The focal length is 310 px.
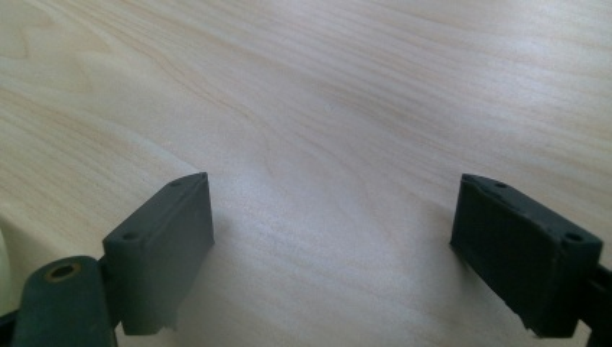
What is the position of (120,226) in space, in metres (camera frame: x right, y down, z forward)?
(-0.037, 0.011, 0.062)

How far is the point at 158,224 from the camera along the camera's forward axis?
6.4cm

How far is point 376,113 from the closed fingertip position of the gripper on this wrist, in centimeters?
3.9

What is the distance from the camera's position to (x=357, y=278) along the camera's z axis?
0.317 feet

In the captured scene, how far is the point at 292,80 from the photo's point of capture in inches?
5.35

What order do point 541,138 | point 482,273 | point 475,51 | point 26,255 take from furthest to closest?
point 475,51, point 541,138, point 26,255, point 482,273

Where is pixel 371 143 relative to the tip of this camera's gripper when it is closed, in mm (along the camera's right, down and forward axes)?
(17, -17, 8)

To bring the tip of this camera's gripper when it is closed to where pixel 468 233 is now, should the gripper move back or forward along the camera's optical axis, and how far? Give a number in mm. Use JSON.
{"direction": "back", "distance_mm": 30}

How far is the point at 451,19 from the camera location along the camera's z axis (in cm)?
15.6

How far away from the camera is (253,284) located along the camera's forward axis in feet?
0.315

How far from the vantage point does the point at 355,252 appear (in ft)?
0.330

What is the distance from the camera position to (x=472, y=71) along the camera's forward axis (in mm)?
139

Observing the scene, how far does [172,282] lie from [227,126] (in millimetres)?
70

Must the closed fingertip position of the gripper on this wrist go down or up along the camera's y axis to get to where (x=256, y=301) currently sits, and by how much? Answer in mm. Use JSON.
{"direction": "down", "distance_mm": 32}

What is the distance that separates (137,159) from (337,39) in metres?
0.102

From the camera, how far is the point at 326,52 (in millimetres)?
144

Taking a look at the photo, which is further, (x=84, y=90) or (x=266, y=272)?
(x=84, y=90)

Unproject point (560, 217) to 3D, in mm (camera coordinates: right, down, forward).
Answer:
(53, 9, 64)

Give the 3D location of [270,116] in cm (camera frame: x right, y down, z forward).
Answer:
(-1.4, -2.3, 12.7)

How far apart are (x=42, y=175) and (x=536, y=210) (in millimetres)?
153

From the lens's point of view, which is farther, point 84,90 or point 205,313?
point 84,90

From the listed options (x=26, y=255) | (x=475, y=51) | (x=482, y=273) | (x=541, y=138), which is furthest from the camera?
(x=475, y=51)

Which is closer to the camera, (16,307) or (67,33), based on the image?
(16,307)

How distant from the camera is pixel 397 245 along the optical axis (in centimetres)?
10.2

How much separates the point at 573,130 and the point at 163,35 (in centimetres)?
18.4

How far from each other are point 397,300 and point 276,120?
0.254ft

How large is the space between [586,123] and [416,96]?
0.222ft
